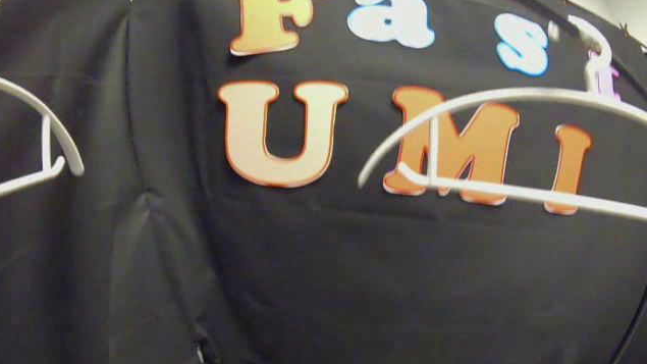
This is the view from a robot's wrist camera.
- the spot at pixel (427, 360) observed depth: 94.2 cm.
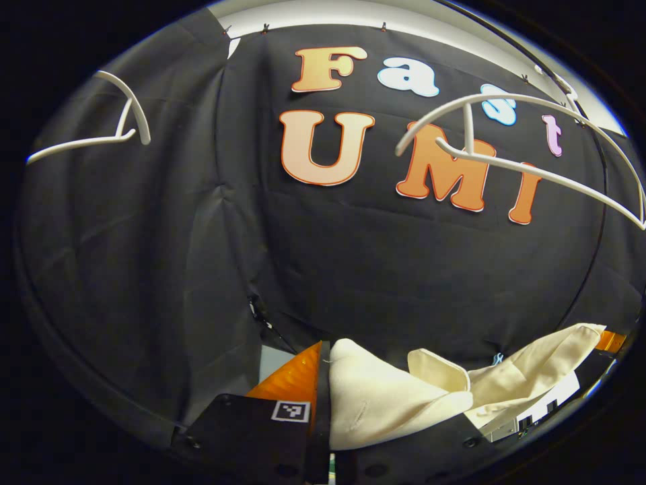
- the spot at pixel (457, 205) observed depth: 69.9 cm.
